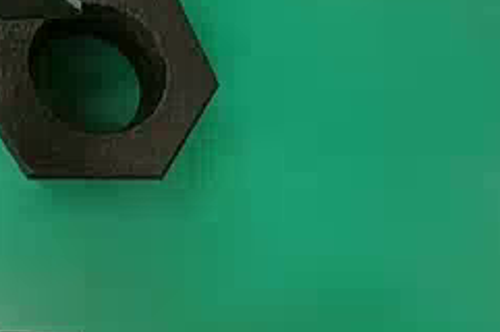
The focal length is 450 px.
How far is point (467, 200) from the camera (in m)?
0.366
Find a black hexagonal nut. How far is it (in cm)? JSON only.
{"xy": [131, 17], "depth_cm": 18.1}
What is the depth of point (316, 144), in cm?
28.7
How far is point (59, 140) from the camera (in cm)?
16.6
